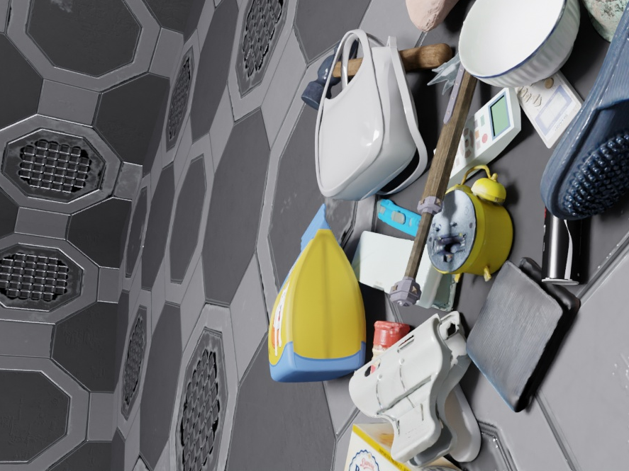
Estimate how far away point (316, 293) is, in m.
0.794
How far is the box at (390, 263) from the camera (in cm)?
76.0
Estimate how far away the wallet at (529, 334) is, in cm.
58.2
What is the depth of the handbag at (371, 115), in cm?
83.0
